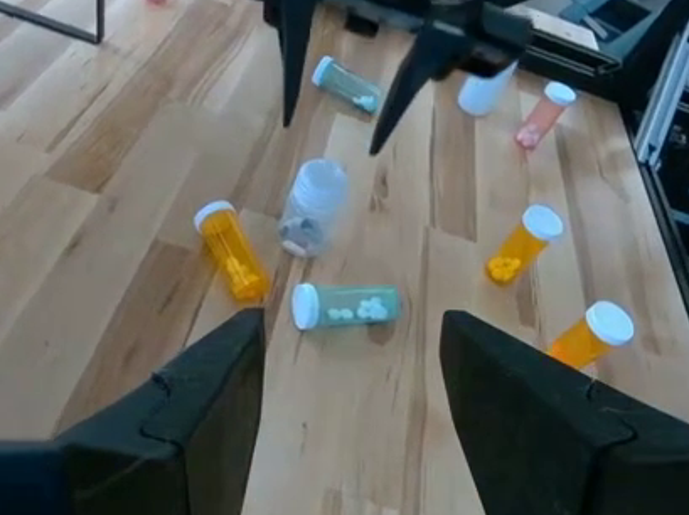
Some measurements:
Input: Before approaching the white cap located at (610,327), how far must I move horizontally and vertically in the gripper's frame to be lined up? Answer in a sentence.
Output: To line the gripper up with the white cap located at (610,327) in its own frame, it should move 16.2 cm to the right and 9.9 cm down.
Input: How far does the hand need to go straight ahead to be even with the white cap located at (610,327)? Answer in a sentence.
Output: For the fingertips to be even with the white cap located at (610,327), the arm must advance 18.5 cm.
